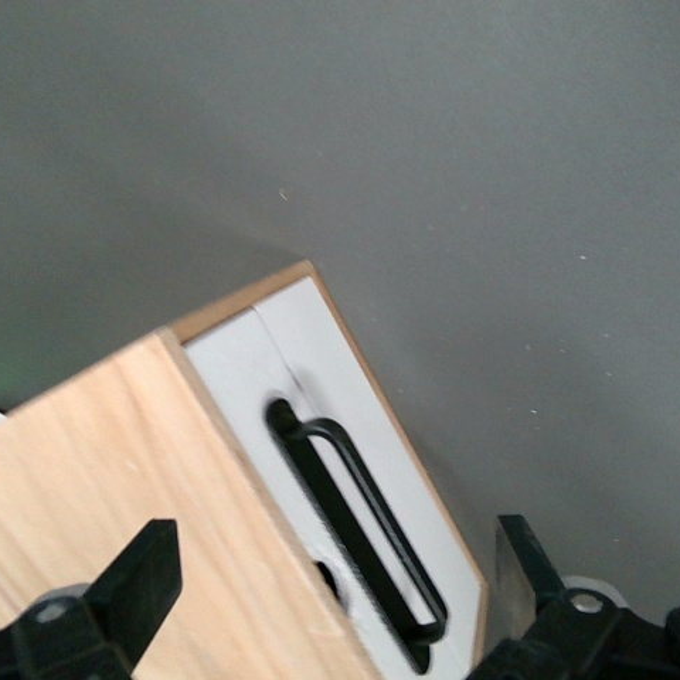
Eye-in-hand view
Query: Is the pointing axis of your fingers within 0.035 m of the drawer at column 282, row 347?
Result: nope
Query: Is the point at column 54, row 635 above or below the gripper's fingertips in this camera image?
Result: In the camera image, the point at column 54, row 635 is below the gripper's fingertips.
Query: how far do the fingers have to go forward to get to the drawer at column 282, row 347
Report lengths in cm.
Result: About 20.5 cm.
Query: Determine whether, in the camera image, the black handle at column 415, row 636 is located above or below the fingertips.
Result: In the camera image, the black handle at column 415, row 636 is below the fingertips.
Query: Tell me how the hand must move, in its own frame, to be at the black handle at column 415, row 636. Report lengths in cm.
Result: Move 3.6 cm right, 13.8 cm down and 17.0 cm forward.
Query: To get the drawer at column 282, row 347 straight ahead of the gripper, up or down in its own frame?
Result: For pointing at the drawer at column 282, row 347, the required vertical shift in gripper coordinates is up.
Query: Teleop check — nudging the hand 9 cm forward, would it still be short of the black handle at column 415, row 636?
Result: yep
